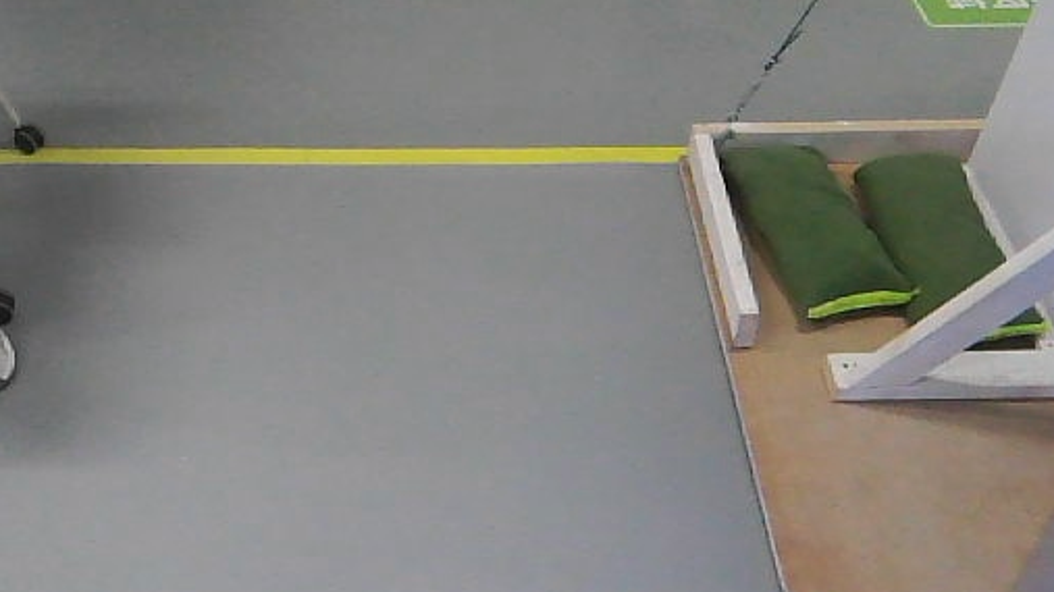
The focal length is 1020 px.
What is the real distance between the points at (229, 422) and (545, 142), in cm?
95.2
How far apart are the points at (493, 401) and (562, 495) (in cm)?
22.7
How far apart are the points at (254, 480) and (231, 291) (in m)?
0.44
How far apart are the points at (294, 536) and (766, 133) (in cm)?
123.7
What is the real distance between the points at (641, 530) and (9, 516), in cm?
97.1
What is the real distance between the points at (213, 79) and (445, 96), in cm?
53.2
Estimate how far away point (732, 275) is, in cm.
177.2
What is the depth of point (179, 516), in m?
1.56
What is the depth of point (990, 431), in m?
1.63
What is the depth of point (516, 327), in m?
1.81
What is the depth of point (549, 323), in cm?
183.9
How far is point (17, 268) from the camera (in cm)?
196.2
